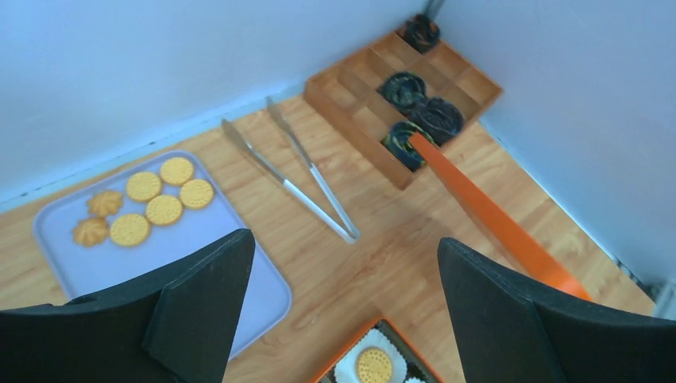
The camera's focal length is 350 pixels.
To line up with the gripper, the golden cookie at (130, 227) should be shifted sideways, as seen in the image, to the right.
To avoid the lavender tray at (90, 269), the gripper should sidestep right.
